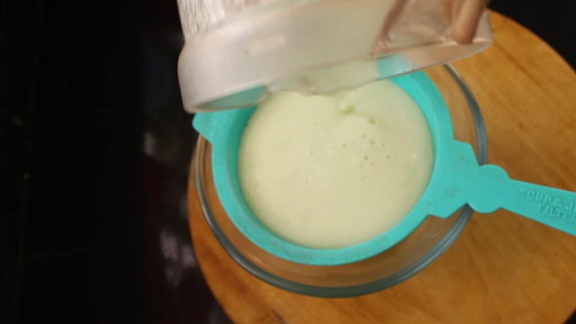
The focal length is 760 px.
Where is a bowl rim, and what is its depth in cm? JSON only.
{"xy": [368, 285], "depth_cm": 42.8}
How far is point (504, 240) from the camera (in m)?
0.442
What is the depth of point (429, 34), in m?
0.340
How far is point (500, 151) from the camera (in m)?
0.456
